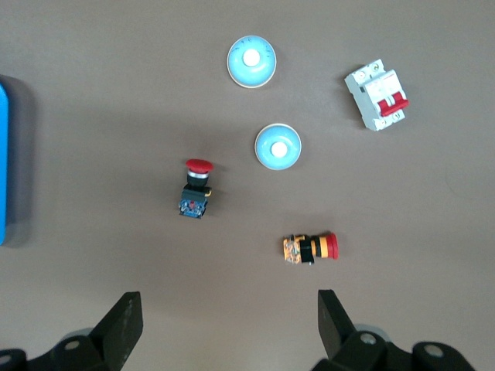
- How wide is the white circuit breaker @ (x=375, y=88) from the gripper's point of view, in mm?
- Roughly 59 mm
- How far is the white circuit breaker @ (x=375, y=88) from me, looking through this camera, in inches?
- Roughly 13.2 in
